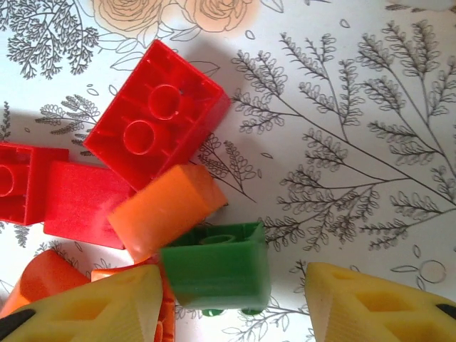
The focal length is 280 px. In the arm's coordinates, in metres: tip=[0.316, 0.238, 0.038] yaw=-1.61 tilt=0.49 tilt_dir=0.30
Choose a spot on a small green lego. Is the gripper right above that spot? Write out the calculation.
Small green lego: pixel (217, 273)
Where the gripper would land: (233, 276)
Error right in the image ≈ -0.004 m
Error up in the image ≈ 0.004 m
Image right, in the arm's axes = (cos(yaw), sin(yaw)) = (cos(-1.61), sin(-1.61)) = (-0.039, -0.999)
Image up, in the arm's axes = (-sin(yaw), cos(yaw)) = (0.999, -0.039)
Move = error right · image right + error up · image up = -0.004 · (-0.039, -0.999) + 0.004 · (0.999, -0.039) = (0.004, 0.004) m
Target = tip + move = (0.316, 0.238) + (0.004, 0.004) = (0.320, 0.242) m
Distance to move = √(0.004² + 0.004²) = 0.006 m
Lined up (within 0.02 m)? 0.006 < 0.02, so yes
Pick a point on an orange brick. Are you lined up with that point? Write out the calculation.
Orange brick: pixel (167, 209)
Where the gripper would land: (233, 276)
Error right in the image ≈ -0.020 m
Error up in the image ≈ 0.024 m
Image right, in the arm's axes = (cos(yaw), sin(yaw)) = (cos(-1.61), sin(-1.61)) = (-0.039, -0.999)
Image up, in the arm's axes = (-sin(yaw), cos(yaw)) = (0.999, -0.039)
Move = error right · image right + error up · image up = -0.020 · (-0.039, -0.999) + 0.024 · (0.999, -0.039) = (0.025, 0.019) m
Target = tip + move = (0.316, 0.238) + (0.025, 0.019) = (0.341, 0.257) m
Distance to move = √(0.025² + 0.019²) = 0.031 m
Lined up (within 0.02 m)? 0.031 ≥ 0.02, so no
